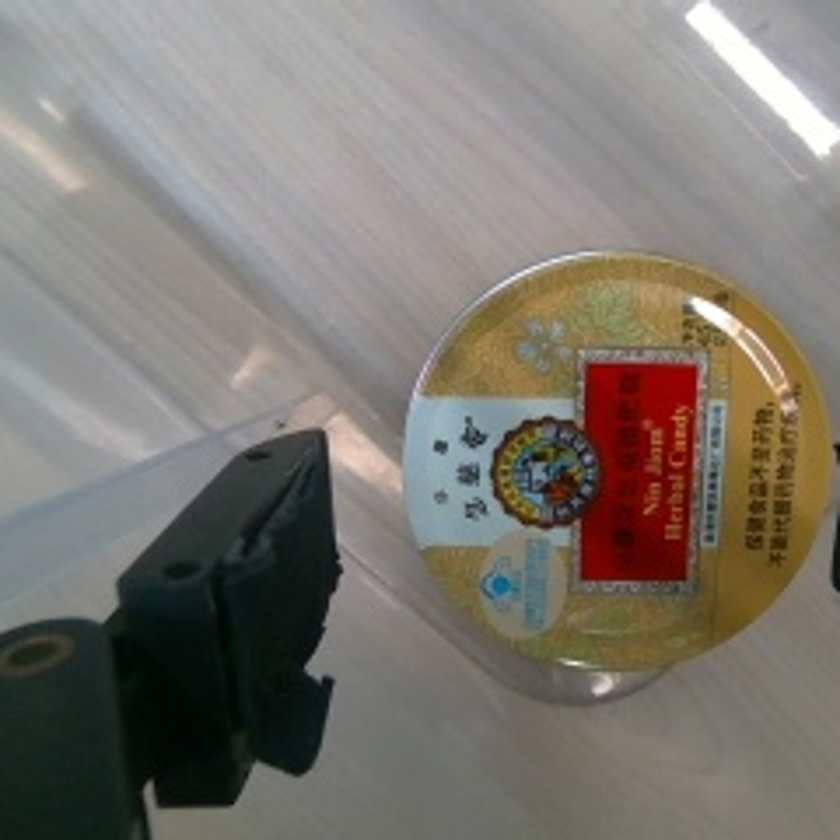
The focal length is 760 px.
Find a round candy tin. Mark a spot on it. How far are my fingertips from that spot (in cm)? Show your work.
Where the fingertips would meet: pixel (580, 464), depth: about 11.2 cm
Round candy tin: pixel (621, 460), depth: about 12.3 cm
Ahead = object depth - fingertip depth = 12.3 - 11.2 = 1.1 cm
Right of the fingertips: about 0.7 cm
Down from the fingertips: about 0.0 cm
Total distance = sqrt(ahead^2 + right^2 + down^2) = sqrt(1.1^2 + 0.7^2 + 0.0^2) = 1.3 cm
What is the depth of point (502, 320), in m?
0.120
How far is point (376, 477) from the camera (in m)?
0.150
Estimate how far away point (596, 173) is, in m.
0.141
